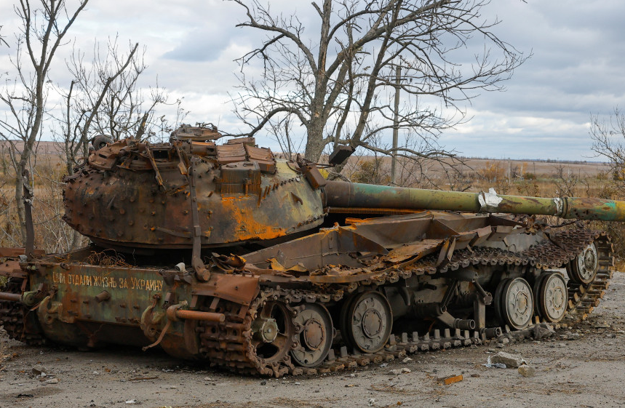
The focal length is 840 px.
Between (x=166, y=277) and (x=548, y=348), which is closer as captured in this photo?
(x=166, y=277)

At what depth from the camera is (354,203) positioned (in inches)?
408

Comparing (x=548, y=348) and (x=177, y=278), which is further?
(x=548, y=348)

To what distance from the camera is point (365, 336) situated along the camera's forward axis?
8879mm

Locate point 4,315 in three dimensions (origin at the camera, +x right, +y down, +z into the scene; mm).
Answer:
(-3445, 1250, 9625)

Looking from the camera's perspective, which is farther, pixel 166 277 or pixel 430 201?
pixel 430 201

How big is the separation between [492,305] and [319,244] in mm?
2907

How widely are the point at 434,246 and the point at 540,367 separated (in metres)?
1.82

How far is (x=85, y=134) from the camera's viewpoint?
46.2 ft

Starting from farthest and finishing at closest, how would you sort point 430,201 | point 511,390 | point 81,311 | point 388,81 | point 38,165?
point 38,165, point 388,81, point 430,201, point 81,311, point 511,390

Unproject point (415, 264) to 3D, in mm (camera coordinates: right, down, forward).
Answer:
(1133, 666, 9260)

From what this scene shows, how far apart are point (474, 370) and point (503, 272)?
104 inches

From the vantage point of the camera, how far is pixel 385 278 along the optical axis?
344 inches

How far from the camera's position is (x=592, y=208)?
38.4ft

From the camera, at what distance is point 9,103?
13.5 metres

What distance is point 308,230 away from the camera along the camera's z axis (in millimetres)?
9541

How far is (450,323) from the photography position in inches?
395

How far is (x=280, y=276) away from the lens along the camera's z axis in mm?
7840

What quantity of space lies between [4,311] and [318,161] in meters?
7.92

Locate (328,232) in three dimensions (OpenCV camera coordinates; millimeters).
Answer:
(173, 305, 9062)

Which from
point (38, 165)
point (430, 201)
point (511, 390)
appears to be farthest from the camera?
point (38, 165)

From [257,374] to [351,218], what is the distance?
124 inches

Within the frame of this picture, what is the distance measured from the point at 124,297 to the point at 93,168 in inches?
66.1
